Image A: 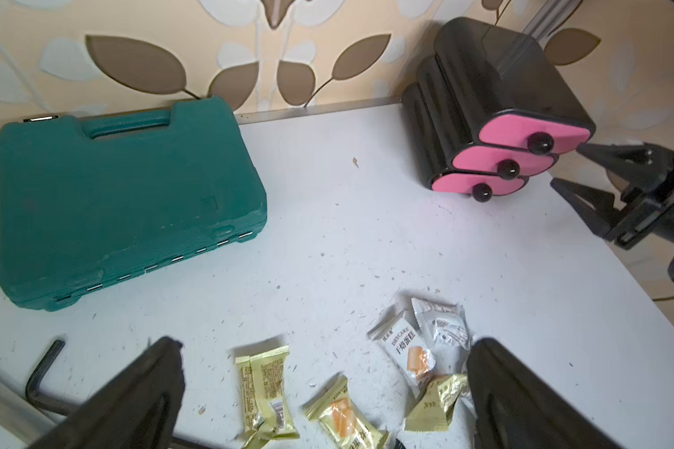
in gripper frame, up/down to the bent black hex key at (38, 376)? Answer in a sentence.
Moving 171 millimetres down aligns it.
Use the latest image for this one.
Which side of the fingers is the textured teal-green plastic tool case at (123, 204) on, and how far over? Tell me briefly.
About 209 millimetres left, I think.
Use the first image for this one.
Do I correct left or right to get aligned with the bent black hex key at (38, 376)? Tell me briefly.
Going by the photo, left.
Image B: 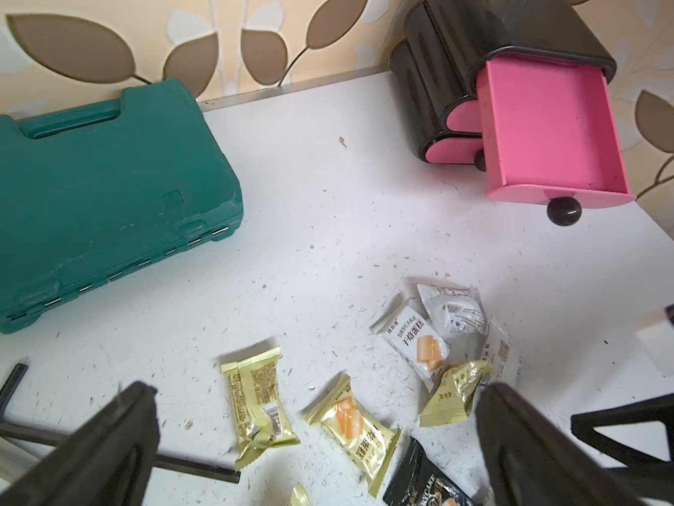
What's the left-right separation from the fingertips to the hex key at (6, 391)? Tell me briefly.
About 247 millimetres left.
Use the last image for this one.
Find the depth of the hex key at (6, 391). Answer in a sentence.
I'd estimate 263 millimetres.
